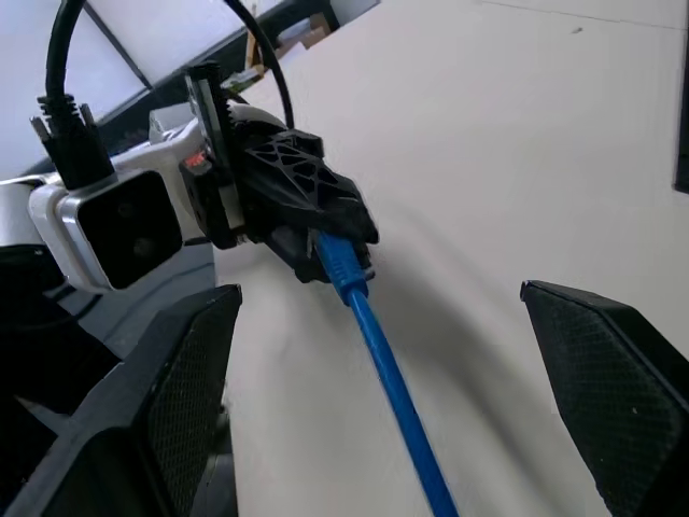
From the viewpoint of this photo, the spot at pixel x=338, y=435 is 203 millimetres away.
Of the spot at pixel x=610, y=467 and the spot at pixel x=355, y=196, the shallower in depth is the spot at pixel x=610, y=467.
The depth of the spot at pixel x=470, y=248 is 240 millimetres.
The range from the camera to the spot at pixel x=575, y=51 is 321 millimetres.
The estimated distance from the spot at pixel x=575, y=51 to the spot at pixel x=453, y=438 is 305 millimetres.
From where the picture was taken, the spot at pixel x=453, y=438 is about 179 millimetres away.
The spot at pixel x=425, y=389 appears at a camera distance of 199 millimetres.
